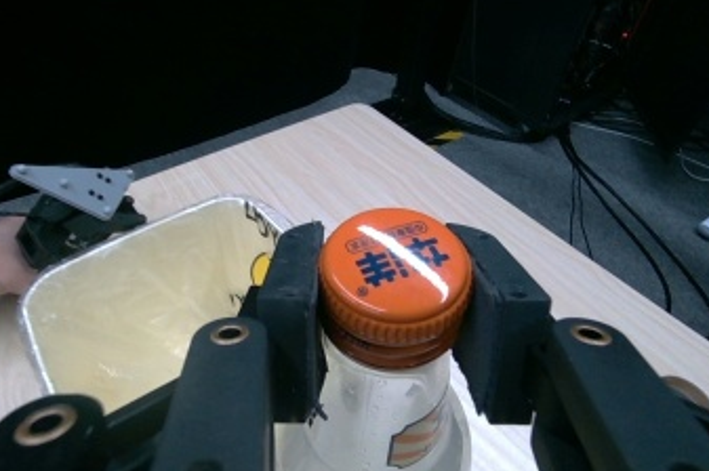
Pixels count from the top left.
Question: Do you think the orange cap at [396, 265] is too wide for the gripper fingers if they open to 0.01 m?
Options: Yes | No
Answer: Yes

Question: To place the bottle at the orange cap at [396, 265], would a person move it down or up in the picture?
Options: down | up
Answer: up

